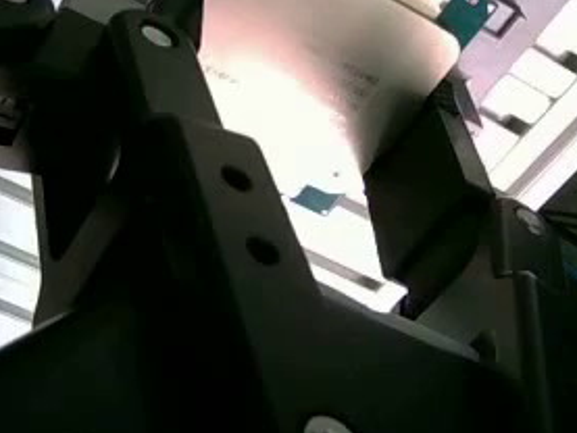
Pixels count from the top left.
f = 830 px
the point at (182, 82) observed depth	10 cm
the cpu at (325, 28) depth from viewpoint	14 cm
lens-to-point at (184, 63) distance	11 cm
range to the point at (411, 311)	13 cm
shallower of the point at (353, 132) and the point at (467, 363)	the point at (467, 363)
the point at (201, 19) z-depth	13 cm
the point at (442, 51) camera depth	15 cm
